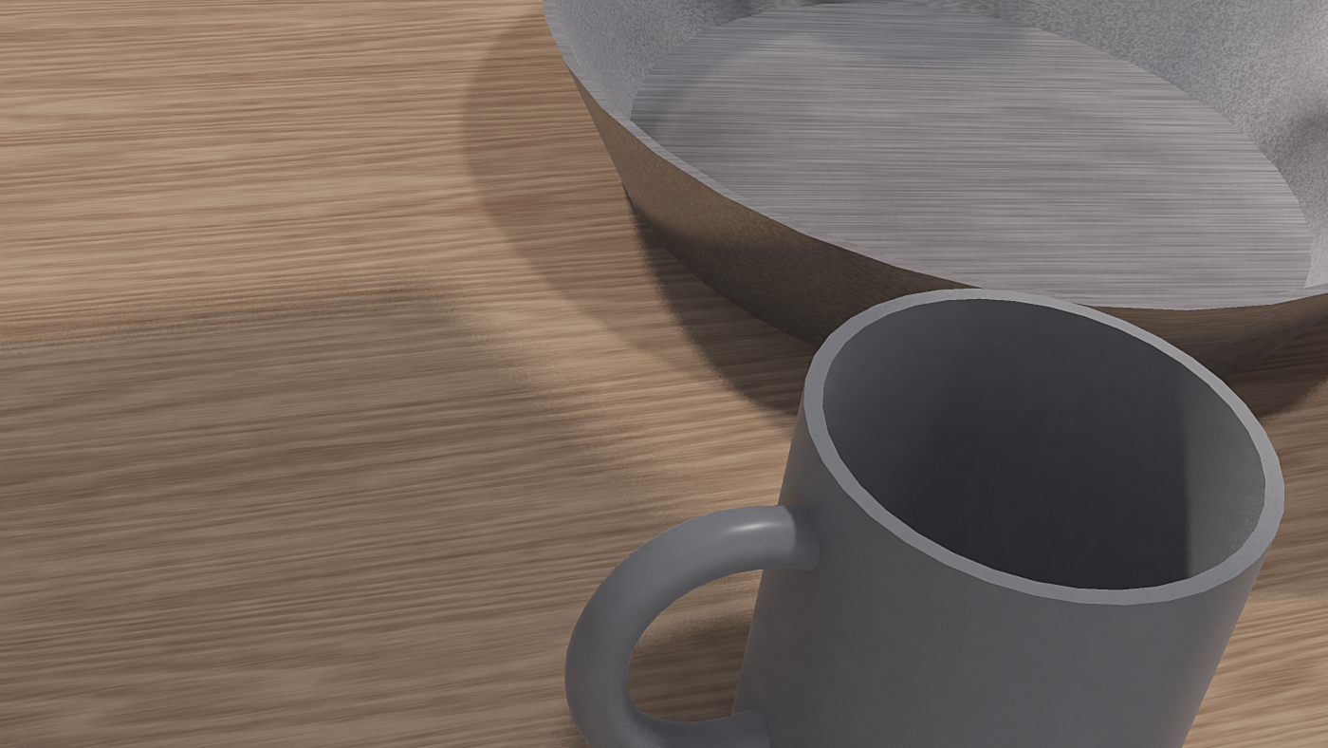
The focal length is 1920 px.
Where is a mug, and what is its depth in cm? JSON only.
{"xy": [998, 483], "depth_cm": 35.6}
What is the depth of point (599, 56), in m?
0.508
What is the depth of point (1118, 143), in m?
0.543
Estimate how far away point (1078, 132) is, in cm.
54.5
